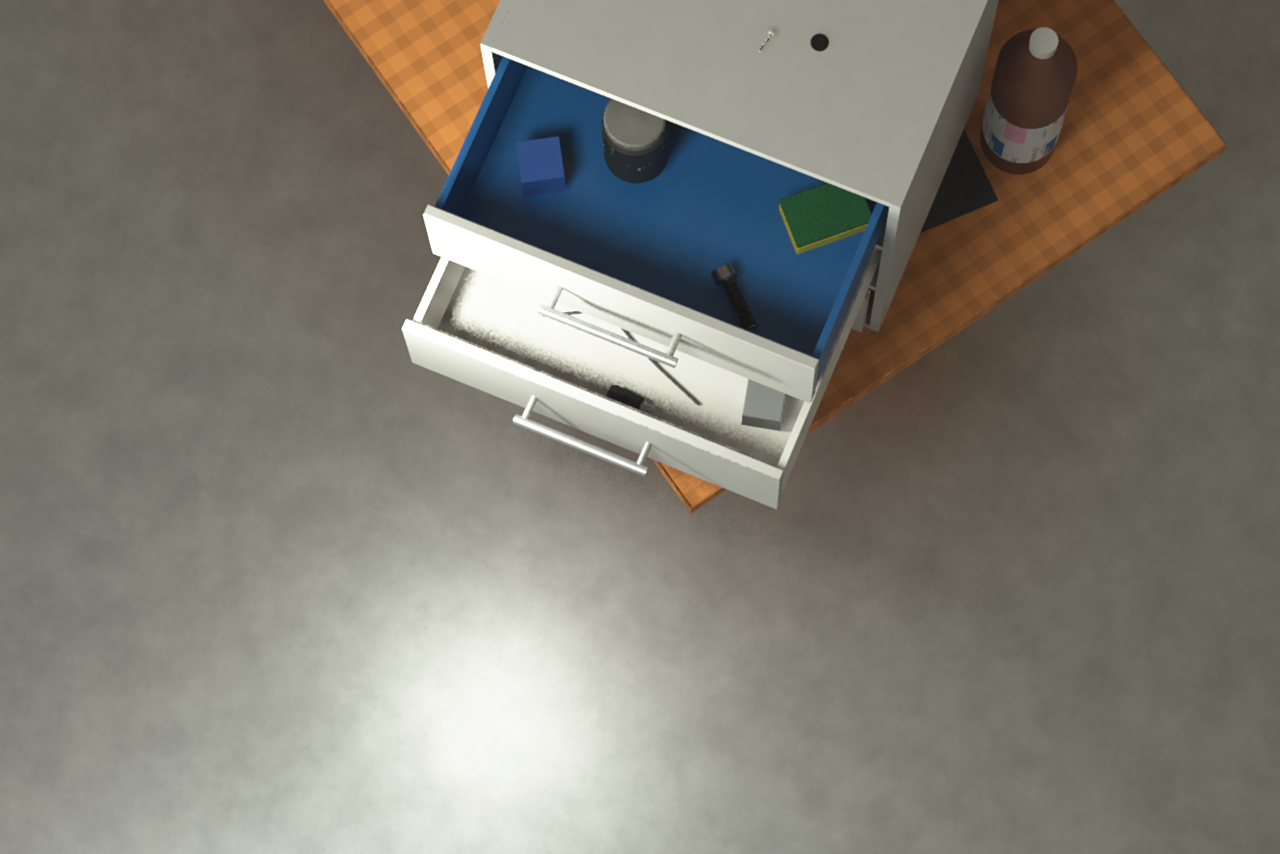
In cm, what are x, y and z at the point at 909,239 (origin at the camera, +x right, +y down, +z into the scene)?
(29.8, -20.8, 374.8)

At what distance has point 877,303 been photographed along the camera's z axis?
3.754 metres

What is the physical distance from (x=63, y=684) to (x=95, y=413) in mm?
374

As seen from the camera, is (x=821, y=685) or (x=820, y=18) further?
(x=821, y=685)

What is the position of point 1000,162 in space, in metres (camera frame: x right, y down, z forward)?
(0.413, -0.303, 3.879)

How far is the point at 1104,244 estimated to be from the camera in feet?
15.192

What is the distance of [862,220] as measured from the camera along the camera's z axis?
3539 mm

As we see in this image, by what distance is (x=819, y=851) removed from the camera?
174.30 inches

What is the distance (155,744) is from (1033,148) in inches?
57.82

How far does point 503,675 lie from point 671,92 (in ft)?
4.114

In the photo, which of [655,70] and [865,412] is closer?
[655,70]

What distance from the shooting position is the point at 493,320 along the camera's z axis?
145.65 inches

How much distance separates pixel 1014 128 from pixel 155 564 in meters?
1.419

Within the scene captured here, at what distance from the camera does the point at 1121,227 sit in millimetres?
4636

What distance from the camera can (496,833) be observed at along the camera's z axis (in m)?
4.441

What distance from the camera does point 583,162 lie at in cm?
359.0

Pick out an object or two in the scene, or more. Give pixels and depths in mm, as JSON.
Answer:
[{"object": "block", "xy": [541, 166], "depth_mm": 3542}, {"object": "plug", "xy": [629, 399], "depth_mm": 3662}]
